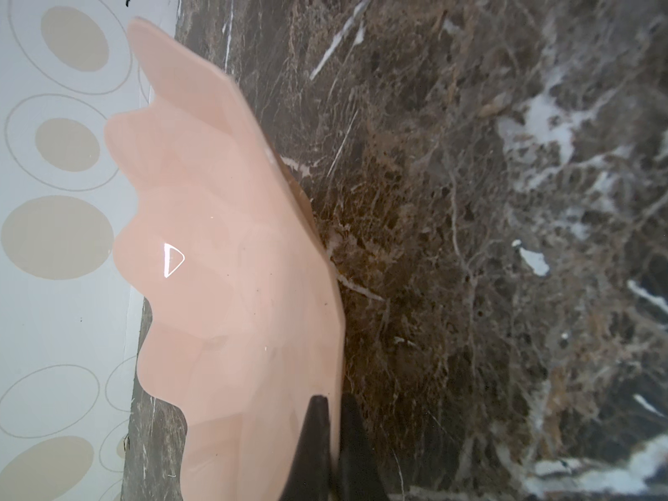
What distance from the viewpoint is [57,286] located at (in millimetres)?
369

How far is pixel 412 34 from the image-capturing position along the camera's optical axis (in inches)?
5.53

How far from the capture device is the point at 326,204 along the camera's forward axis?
0.177 meters

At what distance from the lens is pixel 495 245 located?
4.49 inches

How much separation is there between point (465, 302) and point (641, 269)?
54 millimetres

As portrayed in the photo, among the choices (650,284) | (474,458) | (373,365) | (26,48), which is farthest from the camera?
(26,48)

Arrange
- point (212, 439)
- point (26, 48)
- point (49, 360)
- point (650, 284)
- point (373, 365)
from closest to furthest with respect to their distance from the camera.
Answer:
point (650, 284)
point (373, 365)
point (212, 439)
point (26, 48)
point (49, 360)

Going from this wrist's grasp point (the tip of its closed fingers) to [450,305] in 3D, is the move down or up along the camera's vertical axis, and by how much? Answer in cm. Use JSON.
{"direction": "up", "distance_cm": 2.8}

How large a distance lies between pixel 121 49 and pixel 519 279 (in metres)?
0.484

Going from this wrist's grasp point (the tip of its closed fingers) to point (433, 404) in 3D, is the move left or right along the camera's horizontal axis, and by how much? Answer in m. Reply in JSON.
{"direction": "right", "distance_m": 0.047}

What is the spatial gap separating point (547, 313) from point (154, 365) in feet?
0.856

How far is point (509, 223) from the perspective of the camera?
0.111m

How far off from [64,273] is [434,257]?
18.61 inches

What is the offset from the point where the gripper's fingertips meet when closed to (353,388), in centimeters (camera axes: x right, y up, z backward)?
(1.2, -2.3, -6.5)

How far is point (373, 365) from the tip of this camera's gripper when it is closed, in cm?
6.2

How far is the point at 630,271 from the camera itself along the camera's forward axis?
89 millimetres

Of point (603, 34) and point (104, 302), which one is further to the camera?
point (104, 302)

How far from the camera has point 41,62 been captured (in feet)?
1.010

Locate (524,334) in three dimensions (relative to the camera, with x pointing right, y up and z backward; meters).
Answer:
(0.072, -0.030, -0.107)

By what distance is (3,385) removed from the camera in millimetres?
357

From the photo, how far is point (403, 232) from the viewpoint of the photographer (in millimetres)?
141

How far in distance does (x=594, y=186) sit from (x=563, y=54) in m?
0.046

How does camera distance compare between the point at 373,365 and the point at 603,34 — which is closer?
the point at 603,34

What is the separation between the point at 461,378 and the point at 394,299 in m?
0.043

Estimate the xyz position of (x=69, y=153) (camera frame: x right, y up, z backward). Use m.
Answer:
(-0.327, 0.112, -0.343)

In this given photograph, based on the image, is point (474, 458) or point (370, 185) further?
point (370, 185)

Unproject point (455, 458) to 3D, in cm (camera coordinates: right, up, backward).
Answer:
(5.2, -8.4, -12.2)
